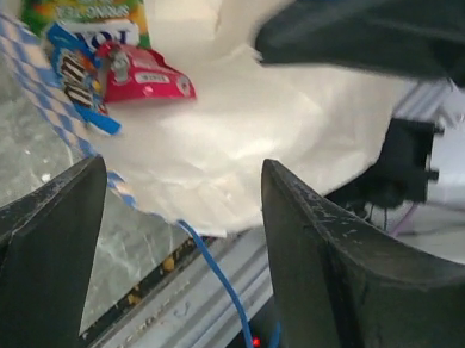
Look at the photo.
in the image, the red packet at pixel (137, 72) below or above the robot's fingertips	above
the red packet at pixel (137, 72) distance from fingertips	28.3 cm
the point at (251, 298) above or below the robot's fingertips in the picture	below
